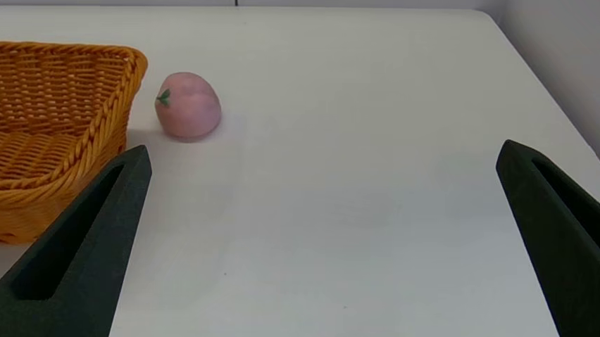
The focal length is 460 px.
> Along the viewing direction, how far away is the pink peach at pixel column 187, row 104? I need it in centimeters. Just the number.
40.2
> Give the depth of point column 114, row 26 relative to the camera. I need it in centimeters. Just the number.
61.9
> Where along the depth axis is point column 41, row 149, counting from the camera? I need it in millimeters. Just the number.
401
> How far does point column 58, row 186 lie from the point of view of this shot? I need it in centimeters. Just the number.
27.2
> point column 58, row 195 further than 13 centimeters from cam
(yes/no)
yes
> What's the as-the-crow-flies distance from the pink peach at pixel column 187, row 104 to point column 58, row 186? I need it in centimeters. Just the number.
15.4
